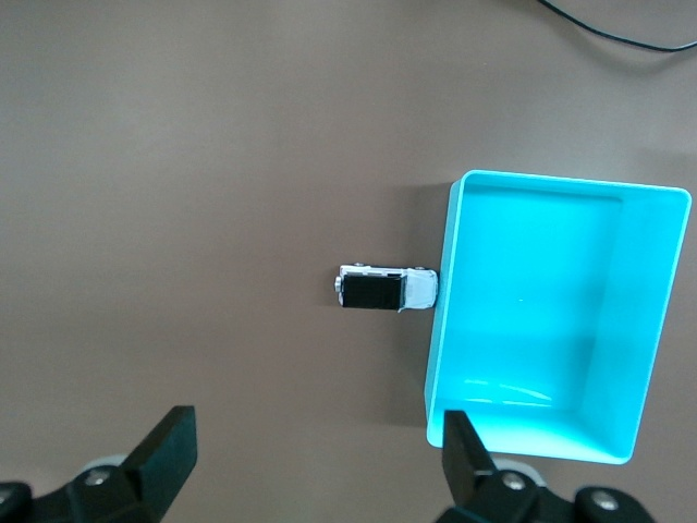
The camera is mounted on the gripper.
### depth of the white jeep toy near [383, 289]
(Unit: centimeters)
About 51.6 cm

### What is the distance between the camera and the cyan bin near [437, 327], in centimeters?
About 51.2 cm

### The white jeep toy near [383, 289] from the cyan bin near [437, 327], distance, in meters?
About 0.079 m

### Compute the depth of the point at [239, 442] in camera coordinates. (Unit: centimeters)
About 61.3 cm

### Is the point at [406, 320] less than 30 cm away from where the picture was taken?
No

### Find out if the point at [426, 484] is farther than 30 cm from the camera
Yes

